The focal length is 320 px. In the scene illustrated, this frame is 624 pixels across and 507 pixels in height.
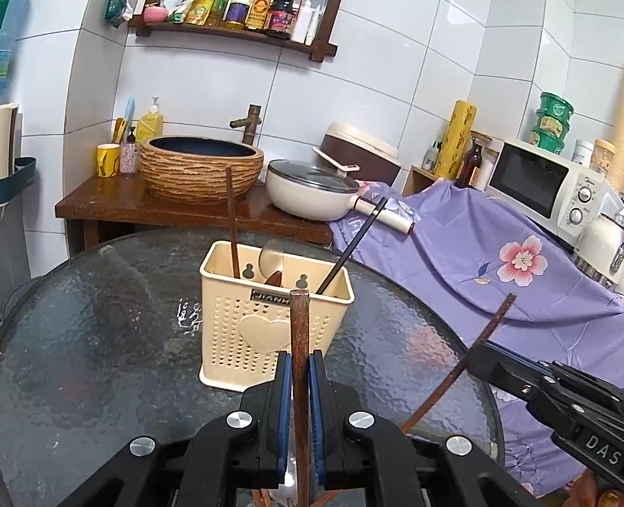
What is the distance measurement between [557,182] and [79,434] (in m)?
1.220

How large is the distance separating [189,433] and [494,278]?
86.0cm

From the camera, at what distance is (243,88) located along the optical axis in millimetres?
1049

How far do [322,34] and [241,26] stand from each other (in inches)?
11.97

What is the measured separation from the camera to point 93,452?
0.672ft

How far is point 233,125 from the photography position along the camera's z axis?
971mm

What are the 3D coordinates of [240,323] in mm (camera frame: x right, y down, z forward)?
(-69, 66, 290)

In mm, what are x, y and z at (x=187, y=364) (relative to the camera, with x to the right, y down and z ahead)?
(-156, 137, 355)

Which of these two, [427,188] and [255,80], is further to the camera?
[427,188]

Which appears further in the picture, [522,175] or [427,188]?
[427,188]

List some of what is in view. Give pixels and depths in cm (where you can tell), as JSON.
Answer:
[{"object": "microwave", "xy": [543, 185], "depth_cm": 80.8}, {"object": "wooden counter", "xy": [179, 210], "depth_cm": 76.1}, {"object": "cream perforated utensil holder", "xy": [274, 323], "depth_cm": 29.1}, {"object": "brown chopstick", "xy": [300, 323], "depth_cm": 11.3}, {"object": "round glass table", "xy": [97, 369]}, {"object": "white pan", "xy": [313, 187], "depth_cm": 83.0}]

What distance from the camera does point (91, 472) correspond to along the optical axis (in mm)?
185

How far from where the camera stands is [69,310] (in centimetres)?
35.8

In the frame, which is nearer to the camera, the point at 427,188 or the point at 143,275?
the point at 143,275

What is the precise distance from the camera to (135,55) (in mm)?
860

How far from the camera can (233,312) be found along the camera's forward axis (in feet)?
0.935

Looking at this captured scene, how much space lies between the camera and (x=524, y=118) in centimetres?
95.7

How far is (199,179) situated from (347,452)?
2.599 feet
